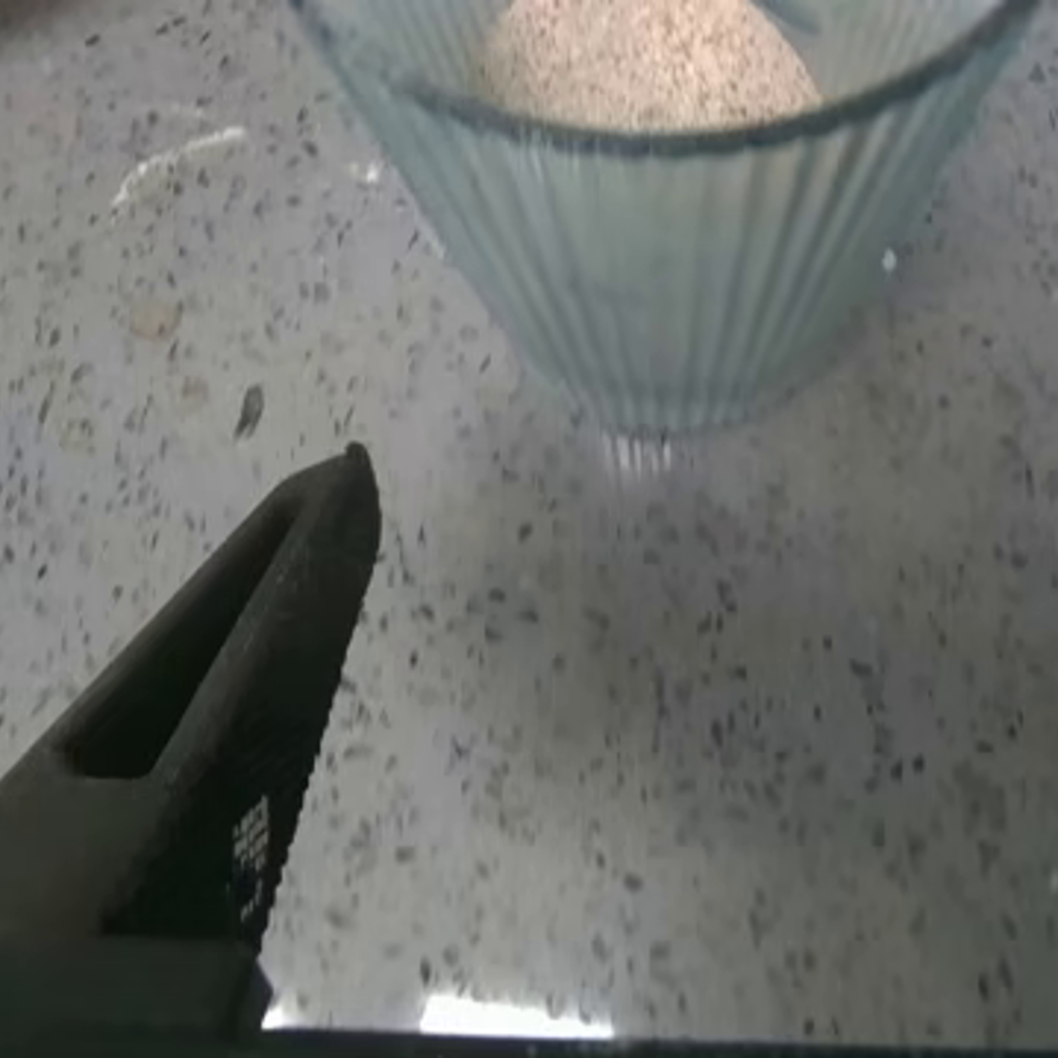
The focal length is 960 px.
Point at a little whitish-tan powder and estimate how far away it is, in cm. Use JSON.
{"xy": [601, 63], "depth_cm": 20.0}
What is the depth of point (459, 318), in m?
0.193
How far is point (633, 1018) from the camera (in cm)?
16.8
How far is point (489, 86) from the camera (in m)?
0.197
